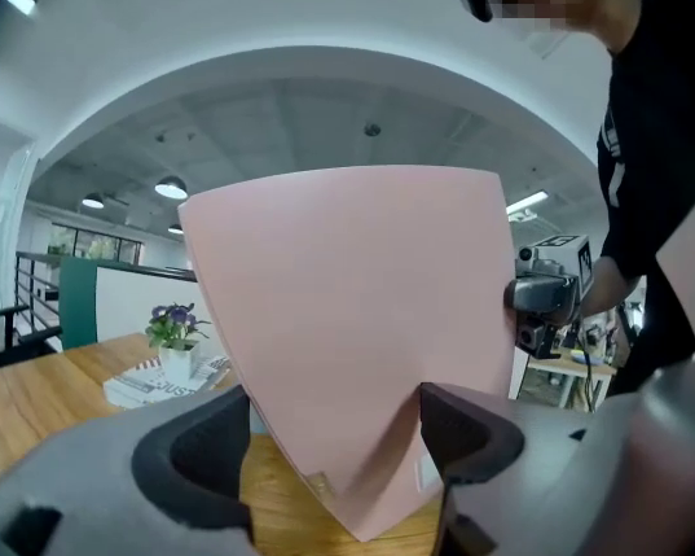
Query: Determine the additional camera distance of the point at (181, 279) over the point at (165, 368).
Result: 9.3 inches.
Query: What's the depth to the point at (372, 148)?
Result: 123.9 inches.
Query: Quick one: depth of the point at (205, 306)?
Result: 19.4 inches.
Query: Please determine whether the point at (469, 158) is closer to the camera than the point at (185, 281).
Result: No.
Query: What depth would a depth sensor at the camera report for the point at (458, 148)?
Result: 103.7 inches.
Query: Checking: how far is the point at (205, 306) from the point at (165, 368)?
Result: 10.4 inches.
